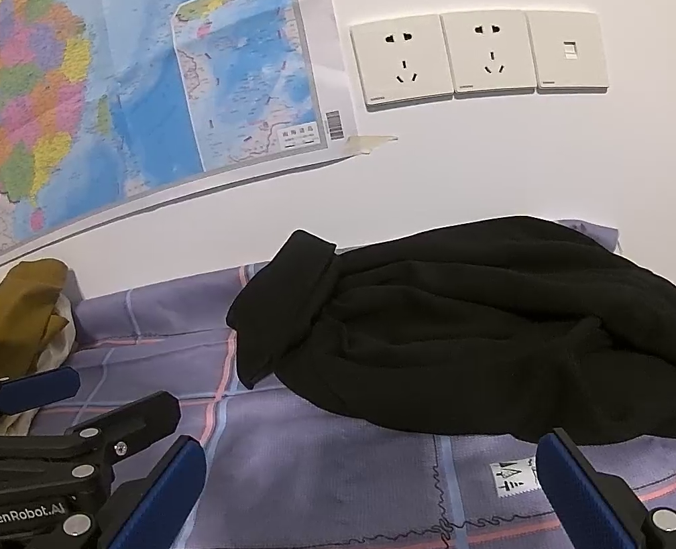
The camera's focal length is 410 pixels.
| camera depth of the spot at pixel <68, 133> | 16 in |
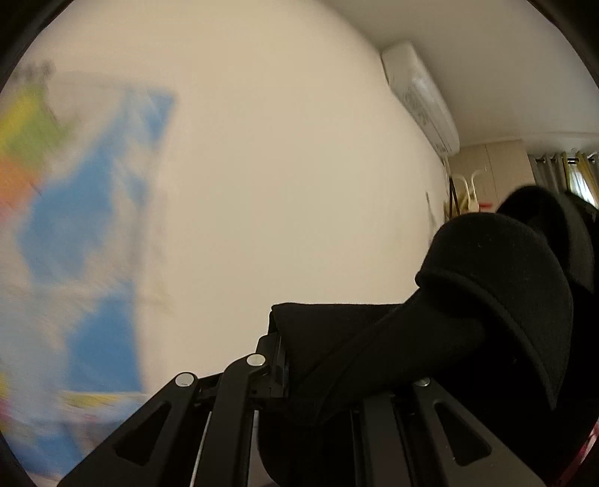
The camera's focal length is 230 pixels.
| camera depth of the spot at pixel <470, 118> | 45 in |
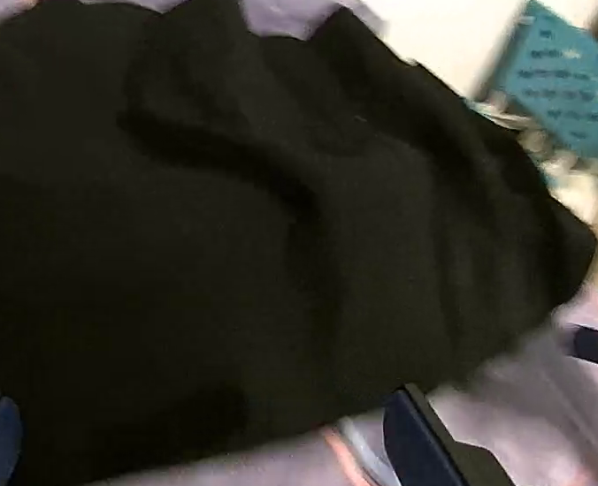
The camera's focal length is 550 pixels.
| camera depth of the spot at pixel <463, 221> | 10 in |
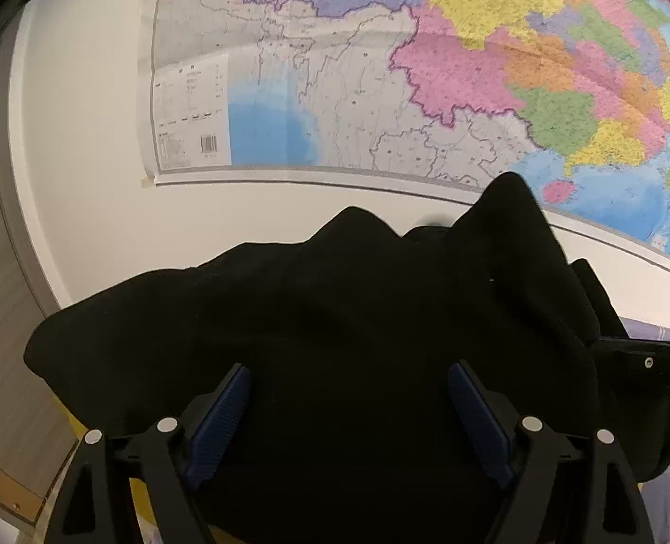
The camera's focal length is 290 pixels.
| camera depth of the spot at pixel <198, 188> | 13 in |
